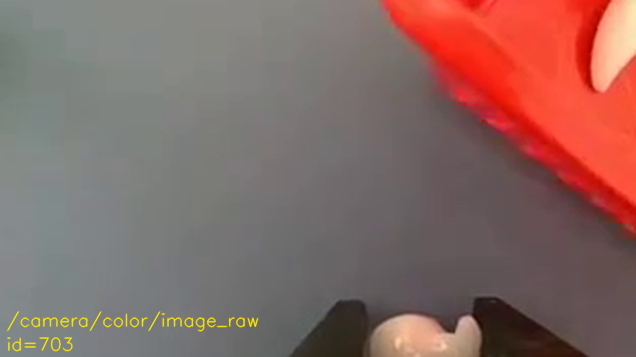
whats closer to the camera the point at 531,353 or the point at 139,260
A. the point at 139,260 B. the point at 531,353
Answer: B.
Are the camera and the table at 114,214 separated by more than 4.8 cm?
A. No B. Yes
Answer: B.
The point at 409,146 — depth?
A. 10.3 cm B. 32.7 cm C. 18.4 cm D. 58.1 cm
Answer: A.
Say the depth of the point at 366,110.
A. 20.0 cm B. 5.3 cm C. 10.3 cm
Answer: C.
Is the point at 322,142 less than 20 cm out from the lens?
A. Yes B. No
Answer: A.
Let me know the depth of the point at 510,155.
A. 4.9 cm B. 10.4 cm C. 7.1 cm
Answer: B.
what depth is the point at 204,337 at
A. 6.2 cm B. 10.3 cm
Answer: B.
